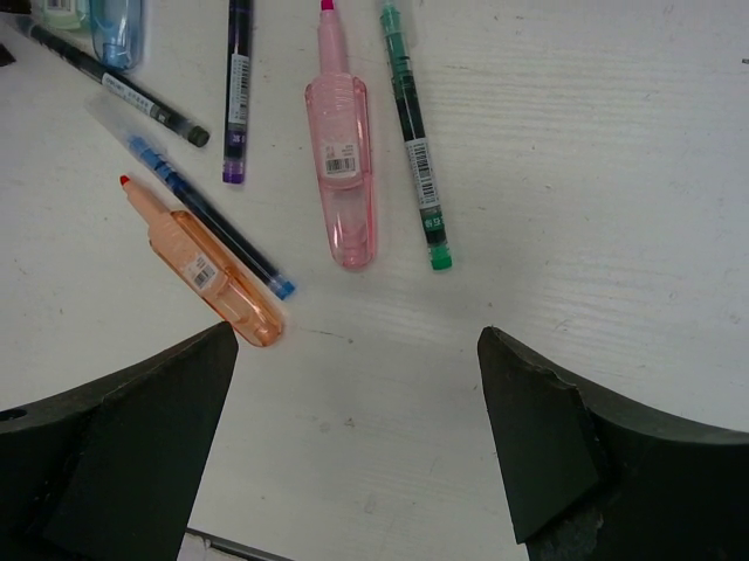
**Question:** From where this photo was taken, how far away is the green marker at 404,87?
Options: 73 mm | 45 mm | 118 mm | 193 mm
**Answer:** 193 mm

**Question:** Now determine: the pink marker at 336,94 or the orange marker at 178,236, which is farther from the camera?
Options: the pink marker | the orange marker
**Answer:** the orange marker

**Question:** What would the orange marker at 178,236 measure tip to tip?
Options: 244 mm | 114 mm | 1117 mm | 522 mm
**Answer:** 114 mm

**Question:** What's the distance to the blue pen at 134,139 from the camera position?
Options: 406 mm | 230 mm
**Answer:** 230 mm

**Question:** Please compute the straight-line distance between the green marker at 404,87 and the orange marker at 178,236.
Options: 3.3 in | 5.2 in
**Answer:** 5.2 in

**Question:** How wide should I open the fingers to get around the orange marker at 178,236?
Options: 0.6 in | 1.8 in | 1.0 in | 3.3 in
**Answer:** 1.0 in

